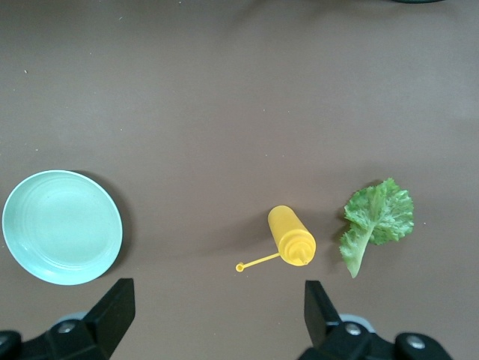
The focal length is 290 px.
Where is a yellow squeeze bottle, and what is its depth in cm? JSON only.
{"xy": [295, 241], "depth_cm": 36.2}
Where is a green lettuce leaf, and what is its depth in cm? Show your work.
Location: (378, 211)
Edges: (340, 247), (408, 192)
Span in pixels = sqrt((408 - 340)^2 + (247 - 192)^2) = 87 px
Actual span: about 14.9 cm
Distance = focal length * actual span / span in pixels = 290 * 14.9 / 87 = 49.7 cm
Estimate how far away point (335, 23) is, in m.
0.46
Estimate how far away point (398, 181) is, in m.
0.50
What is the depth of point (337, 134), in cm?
48.8
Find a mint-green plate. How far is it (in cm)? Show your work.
Location: (62, 221)
Edges: (19, 184), (105, 270)
Span in pixels = sqrt((105 - 19)^2 + (270 - 184)^2) = 122 px
Actual span: about 20.4 cm
Distance = focal length * actual span / span in pixels = 290 * 20.4 / 122 = 48.5 cm
